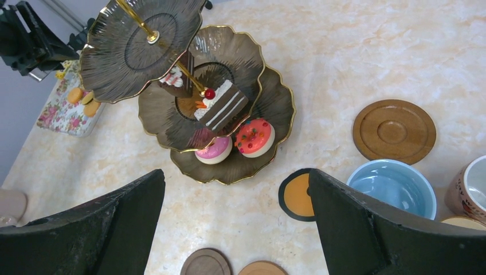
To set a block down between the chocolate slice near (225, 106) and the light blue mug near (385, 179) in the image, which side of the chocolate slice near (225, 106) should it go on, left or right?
Right.
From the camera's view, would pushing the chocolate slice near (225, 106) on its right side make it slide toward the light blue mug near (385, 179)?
No.
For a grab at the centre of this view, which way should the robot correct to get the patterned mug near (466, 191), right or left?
Right.
